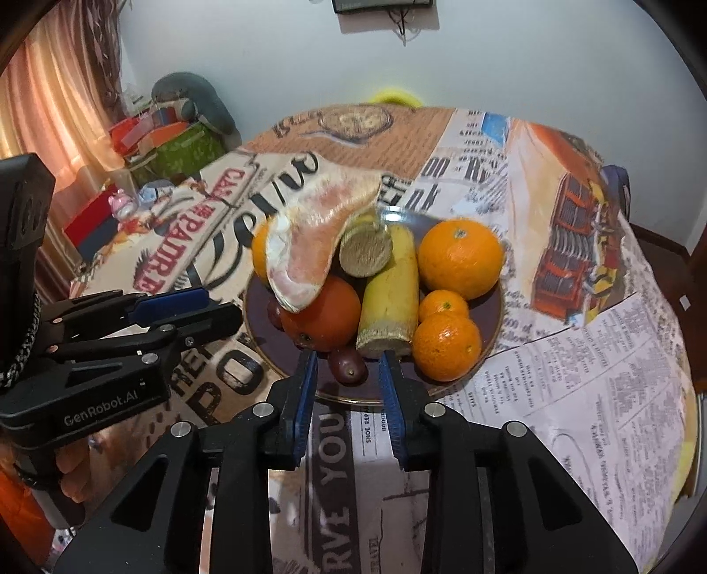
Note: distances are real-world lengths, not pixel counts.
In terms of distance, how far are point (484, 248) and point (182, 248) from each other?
1.031 feet

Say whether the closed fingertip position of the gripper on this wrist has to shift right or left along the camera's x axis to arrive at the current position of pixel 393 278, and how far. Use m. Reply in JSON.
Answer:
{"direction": "right", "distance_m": 0.028}

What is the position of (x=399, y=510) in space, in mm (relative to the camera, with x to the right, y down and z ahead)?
(29, 116, 110)

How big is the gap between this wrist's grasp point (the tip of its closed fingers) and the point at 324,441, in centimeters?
5.2

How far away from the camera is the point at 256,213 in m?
0.297

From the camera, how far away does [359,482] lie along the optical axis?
12.2cm

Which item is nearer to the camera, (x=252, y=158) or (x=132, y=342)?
(x=132, y=342)

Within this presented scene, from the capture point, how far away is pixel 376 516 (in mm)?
108

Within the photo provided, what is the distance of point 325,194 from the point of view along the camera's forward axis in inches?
6.46

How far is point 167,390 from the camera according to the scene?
0.265 feet

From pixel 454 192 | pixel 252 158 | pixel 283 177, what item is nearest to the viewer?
pixel 454 192

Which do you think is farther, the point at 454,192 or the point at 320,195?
the point at 454,192

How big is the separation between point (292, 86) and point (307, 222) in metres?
1.304

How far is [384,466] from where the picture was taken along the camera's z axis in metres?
0.127

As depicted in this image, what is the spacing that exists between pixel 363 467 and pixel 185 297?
0.148 metres

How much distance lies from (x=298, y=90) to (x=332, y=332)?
1341 mm

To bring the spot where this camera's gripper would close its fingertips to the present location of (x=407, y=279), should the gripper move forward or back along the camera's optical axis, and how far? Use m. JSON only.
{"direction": "forward", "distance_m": 0.038}

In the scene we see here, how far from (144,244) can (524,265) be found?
0.426 metres

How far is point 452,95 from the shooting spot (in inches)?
34.21

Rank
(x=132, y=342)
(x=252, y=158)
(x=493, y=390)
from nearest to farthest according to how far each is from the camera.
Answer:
(x=132, y=342) < (x=493, y=390) < (x=252, y=158)

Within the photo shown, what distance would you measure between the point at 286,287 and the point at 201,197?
31.4cm

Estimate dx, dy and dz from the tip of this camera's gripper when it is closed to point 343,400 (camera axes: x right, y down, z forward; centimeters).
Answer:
(-0.2, 2.0, 0.7)

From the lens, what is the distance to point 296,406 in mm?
79

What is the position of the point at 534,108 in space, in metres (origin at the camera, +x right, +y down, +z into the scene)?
(0.803, -0.781, 0.754)

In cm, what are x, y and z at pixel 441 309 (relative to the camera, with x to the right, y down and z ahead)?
(5.8, 1.0, 15.7)

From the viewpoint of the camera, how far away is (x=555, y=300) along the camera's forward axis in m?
0.170

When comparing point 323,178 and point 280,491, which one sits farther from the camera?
point 323,178
